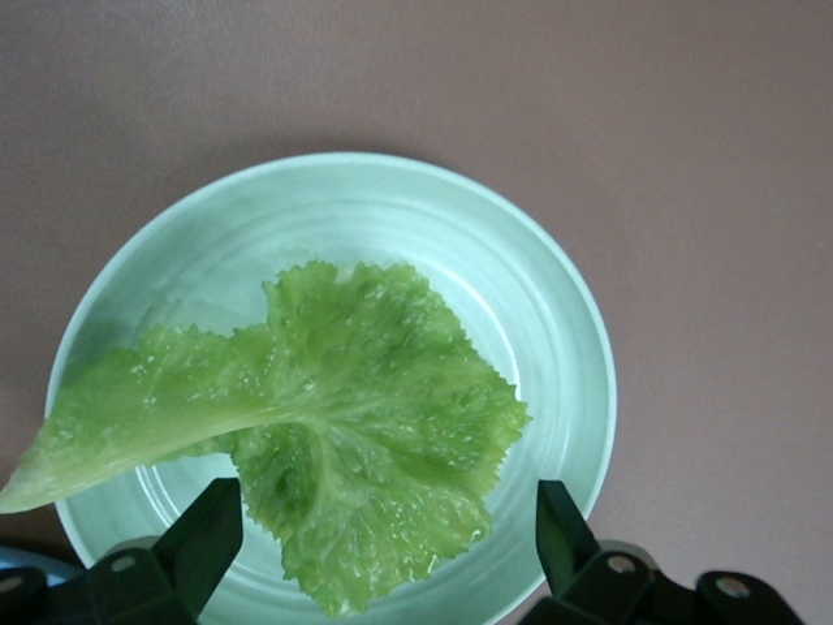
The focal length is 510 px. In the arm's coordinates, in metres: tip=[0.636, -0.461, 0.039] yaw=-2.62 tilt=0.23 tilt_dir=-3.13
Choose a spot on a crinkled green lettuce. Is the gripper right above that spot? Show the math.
Crinkled green lettuce: pixel (366, 426)
Going straight down, the gripper lands at: (379, 472)
Error right in the image: about -0.004 m
Error up in the image: about 0.019 m
Image right, in the arm's axes = (cos(yaw), sin(yaw)) = (cos(-2.62), sin(-2.62)) = (-0.867, -0.498)
Image up, in the arm's axes = (-sin(yaw), cos(yaw)) = (0.498, -0.867)
Move = error right * image right + error up * image up = -0.004 * (-0.867, -0.498) + 0.019 * (0.498, -0.867) = (0.013, -0.014) m
Goal = tip + move = (0.636, -0.461) + (0.013, -0.014) = (0.649, -0.475) m
Length of the move = sqrt(0.013^2 + (-0.014)^2) = 0.019 m
Lined up (within 0.02 m)? 0.019 < 0.02, so yes
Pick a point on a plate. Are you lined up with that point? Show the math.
Plate: pixel (340, 207)
Going straight down, the gripper lands at: (379, 472)
Error right in the image: about -0.009 m
Error up in the image: about 0.096 m
Image right, in the arm's axes = (cos(yaw), sin(yaw)) = (cos(-2.62), sin(-2.62)) = (-0.867, -0.498)
Image up, in the arm's axes = (-sin(yaw), cos(yaw)) = (0.498, -0.867)
Move = error right * image right + error up * image up = -0.009 * (-0.867, -0.498) + 0.096 * (0.498, -0.867) = (0.056, -0.079) m
Goal = tip + move = (0.636, -0.461) + (0.056, -0.079) = (0.692, -0.540) m
Length of the move = sqrt(0.056^2 + (-0.079)^2) = 0.097 m
Lined up (within 0.02 m)? 0.097 >= 0.02, so no
